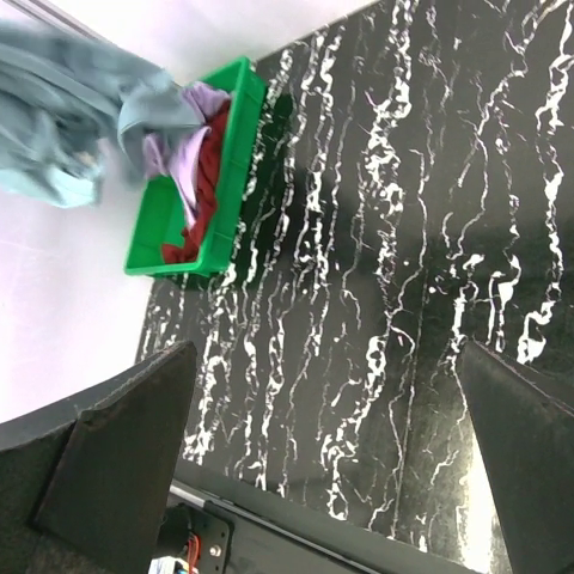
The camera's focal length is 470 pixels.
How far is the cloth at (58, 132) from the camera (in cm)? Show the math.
True size: about 20.9 cm
Opposite edges: (41, 199), (83, 38)
Apparent size = sqrt((83 - 41)^2 + (199 - 38)^2) = 166 px
Depth = focal length * true size / apparent size = 470 * 20.9 / 166 = 59.2 cm
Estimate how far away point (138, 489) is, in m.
0.106
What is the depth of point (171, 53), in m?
0.871
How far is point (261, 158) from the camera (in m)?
0.771
